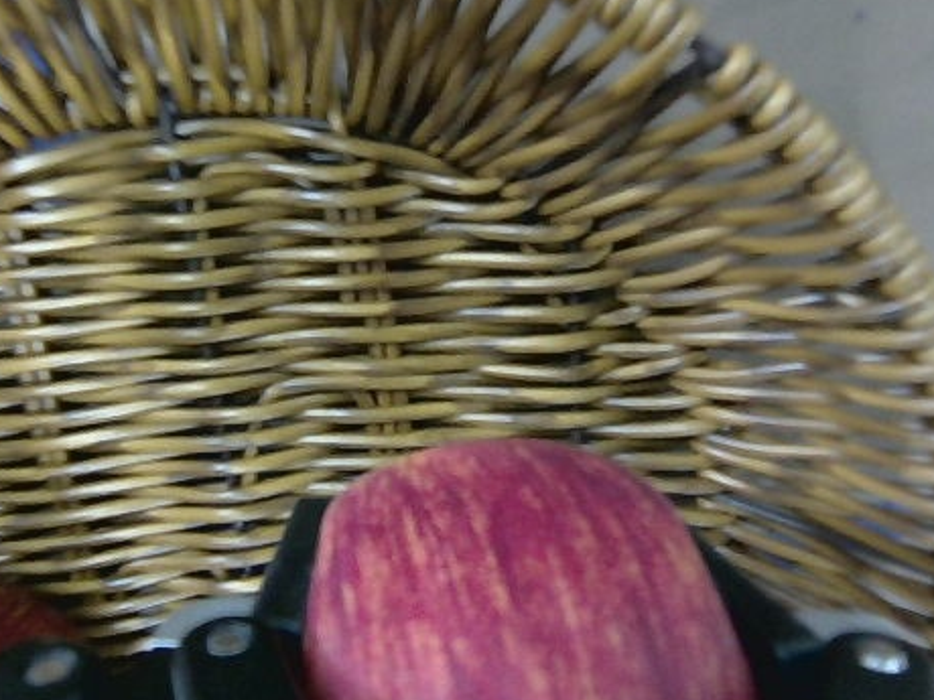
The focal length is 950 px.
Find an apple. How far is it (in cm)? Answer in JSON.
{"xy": [510, 585], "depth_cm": 10.8}
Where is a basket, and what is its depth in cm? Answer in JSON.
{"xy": [191, 185], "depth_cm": 16.8}
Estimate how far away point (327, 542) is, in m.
0.123
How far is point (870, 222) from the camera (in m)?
0.133
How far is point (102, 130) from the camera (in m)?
0.168
